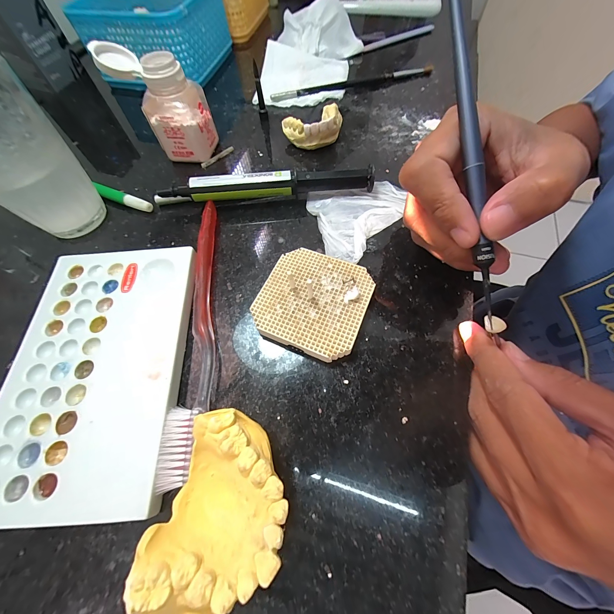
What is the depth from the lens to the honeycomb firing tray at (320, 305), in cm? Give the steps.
Edge pixels: (261, 288), (361, 326)
Real span across the view: about 6.8 cm
Span in pixels = sqrt((361 - 261)^2 + (326 - 288)^2) = 107 px
Focal length: about 270 px
Distance = focal length * real span / span in pixels = 270 * 6.8 / 107 = 17.2 cm
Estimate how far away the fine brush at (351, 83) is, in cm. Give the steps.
Edge pixels: (270, 100), (432, 71)
Real span across the view: about 18.1 cm
Span in pixels = sqrt((432 - 270)^2 + (100 - 71)^2) = 165 px
Distance = focal length * real span / span in pixels = 270 * 18.1 / 165 = 29.6 cm
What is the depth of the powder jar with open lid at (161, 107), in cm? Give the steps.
Edge pixels: (108, 41), (204, 162)
Real span across the view: about 12.8 cm
Span in pixels = sqrt((204 - 108)^2 + (162 - 41)^2) = 154 px
Distance = focal length * real span / span in pixels = 270 * 12.8 / 154 = 22.4 cm
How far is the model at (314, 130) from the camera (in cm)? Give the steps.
Edge pixels: (284, 134), (342, 116)
Real span across the view: about 5.6 cm
Span in pixels = sqrt((342 - 284)^2 + (134 - 116)^2) = 61 px
Distance = focal length * real span / span in pixels = 270 * 5.6 / 61 = 24.8 cm
